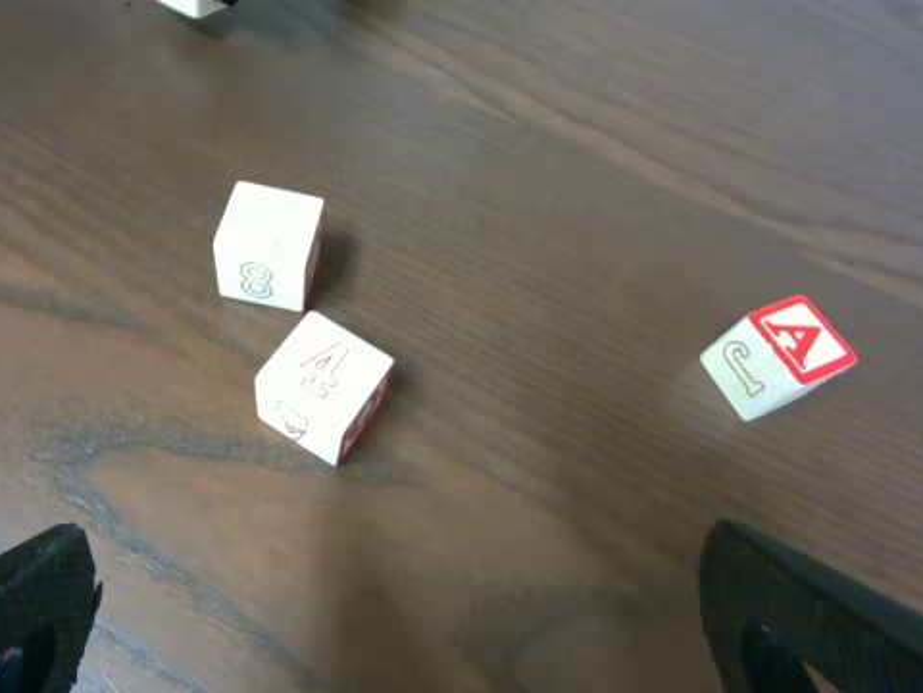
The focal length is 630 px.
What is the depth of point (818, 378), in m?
0.206
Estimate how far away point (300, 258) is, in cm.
19.7
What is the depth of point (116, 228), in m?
0.229
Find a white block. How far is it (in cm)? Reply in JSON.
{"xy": [322, 382], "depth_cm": 17.5}
